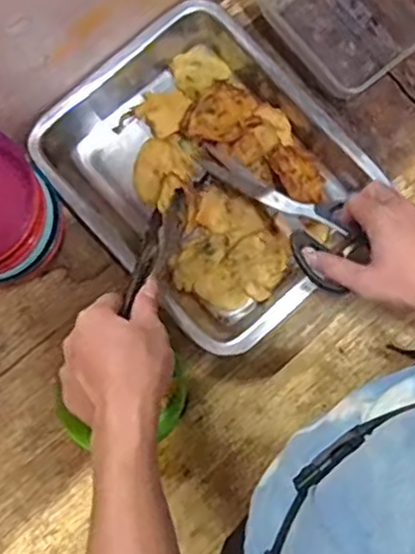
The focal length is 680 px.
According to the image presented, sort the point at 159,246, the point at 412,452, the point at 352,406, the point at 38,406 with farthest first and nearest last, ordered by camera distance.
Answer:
the point at 38,406 → the point at 159,246 → the point at 352,406 → the point at 412,452

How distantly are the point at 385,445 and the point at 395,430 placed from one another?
1.4cm

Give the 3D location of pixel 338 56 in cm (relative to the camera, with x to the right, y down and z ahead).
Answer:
(14.0, -23.5, 71.1)

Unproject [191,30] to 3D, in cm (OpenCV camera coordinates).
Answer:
(-1.5, -25.1, 69.2)

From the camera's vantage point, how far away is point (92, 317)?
52.2cm

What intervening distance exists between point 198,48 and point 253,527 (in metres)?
0.475

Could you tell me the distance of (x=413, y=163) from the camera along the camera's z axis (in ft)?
2.271

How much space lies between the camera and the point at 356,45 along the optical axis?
0.710 m

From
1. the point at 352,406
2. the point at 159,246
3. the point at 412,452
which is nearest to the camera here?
the point at 412,452

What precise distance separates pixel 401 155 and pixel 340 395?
0.256 meters

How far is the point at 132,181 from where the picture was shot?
70.2 centimetres

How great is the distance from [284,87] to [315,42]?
0.274 feet

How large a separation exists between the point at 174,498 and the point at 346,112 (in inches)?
16.69

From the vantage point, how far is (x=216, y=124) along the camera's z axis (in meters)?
0.657

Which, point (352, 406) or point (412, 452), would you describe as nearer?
point (412, 452)

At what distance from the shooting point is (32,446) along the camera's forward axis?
672mm

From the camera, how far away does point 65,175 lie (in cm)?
67.9

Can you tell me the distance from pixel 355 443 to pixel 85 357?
0.673 ft

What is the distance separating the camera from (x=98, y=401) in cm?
47.8

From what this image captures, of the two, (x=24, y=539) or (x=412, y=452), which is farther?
(x=24, y=539)

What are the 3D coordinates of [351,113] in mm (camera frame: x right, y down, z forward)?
(152, -172, 702)

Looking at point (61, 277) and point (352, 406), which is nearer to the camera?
point (352, 406)

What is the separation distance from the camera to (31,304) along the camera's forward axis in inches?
27.20
